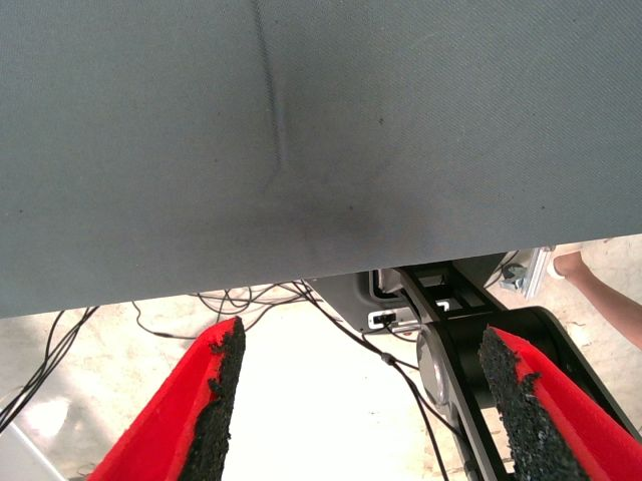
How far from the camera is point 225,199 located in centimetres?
19.1

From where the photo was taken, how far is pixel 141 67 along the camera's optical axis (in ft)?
0.512

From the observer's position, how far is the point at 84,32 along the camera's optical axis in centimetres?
14.8

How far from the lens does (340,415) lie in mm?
1740

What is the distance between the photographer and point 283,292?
1.339 metres

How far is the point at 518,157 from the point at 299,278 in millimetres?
131

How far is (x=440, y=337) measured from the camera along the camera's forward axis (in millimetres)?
509

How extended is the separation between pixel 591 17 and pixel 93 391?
1803 millimetres

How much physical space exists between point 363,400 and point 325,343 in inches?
15.93

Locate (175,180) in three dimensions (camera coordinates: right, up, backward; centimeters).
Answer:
(-7.2, 3.0, -18.3)

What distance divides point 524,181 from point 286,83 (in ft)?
0.431

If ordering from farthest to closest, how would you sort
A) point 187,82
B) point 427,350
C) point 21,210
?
point 427,350
point 21,210
point 187,82

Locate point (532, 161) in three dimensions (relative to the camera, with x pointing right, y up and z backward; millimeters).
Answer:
(104, 42, -198)

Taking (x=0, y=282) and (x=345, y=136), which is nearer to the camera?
(x=345, y=136)

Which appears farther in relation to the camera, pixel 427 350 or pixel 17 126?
pixel 427 350

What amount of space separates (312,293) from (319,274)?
3.752 ft

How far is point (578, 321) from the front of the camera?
147.2cm

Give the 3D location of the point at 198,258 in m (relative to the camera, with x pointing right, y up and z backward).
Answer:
(-0.069, -0.007, -0.207)

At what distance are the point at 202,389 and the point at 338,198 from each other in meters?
0.138

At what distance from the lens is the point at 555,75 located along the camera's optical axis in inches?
6.91

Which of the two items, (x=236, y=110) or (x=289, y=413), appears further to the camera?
(x=289, y=413)

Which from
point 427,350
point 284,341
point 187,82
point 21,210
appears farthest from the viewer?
point 284,341

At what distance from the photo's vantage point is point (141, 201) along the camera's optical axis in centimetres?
18.7
